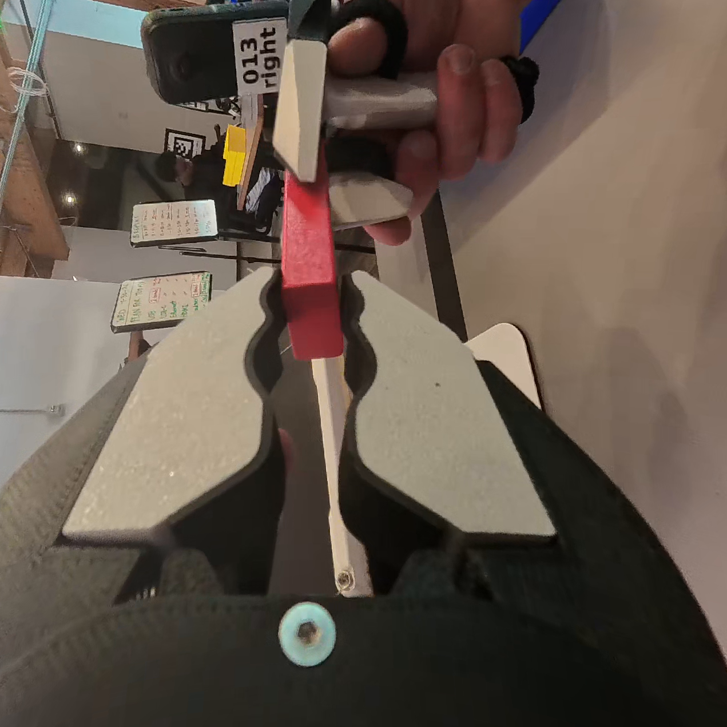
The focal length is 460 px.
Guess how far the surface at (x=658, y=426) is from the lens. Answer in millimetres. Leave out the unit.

321

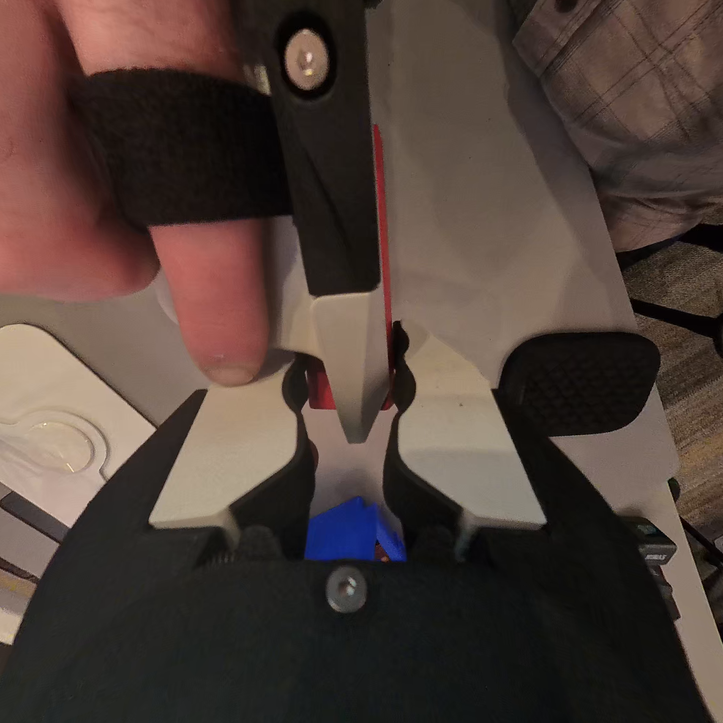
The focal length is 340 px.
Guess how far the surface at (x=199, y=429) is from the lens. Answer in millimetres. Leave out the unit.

79

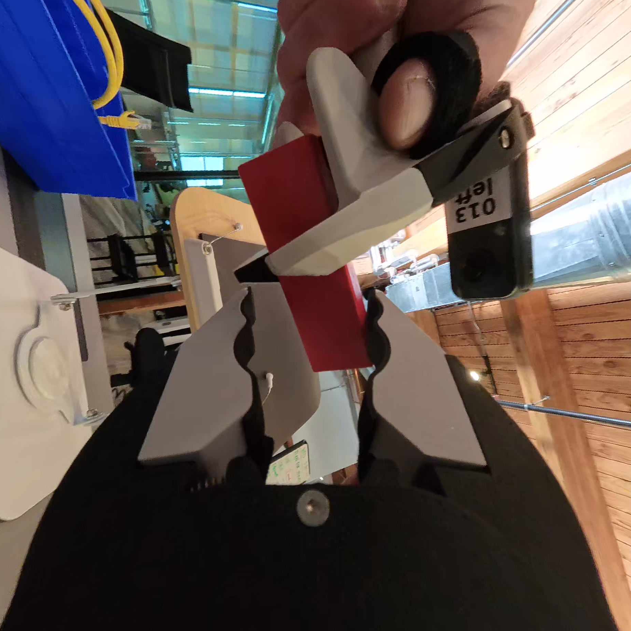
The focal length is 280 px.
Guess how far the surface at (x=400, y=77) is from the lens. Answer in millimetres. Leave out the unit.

84

